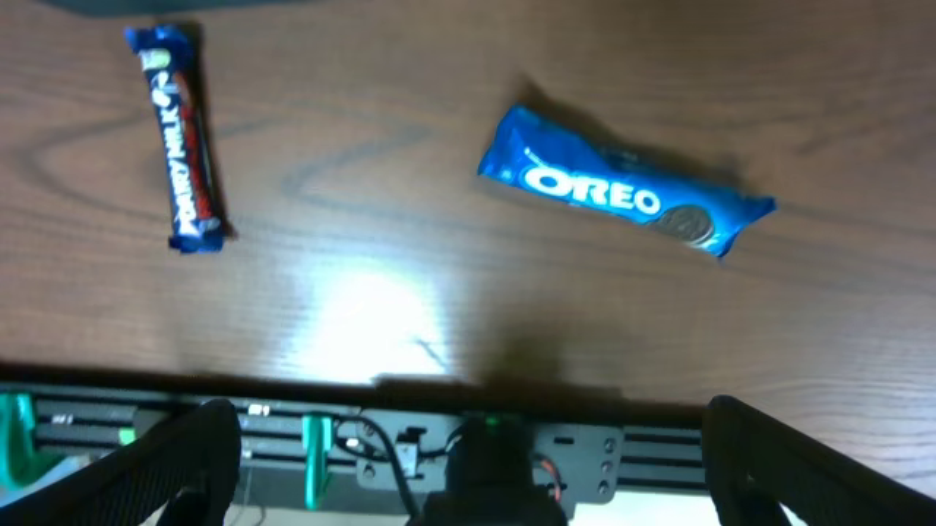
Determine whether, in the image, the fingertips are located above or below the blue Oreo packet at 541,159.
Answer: below
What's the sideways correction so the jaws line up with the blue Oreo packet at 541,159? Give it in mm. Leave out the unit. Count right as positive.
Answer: 47
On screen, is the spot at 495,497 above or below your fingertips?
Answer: below
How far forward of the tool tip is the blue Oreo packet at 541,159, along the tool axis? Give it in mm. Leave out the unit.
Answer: 220
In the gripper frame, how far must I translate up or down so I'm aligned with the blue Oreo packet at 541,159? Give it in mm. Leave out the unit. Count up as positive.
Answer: 6
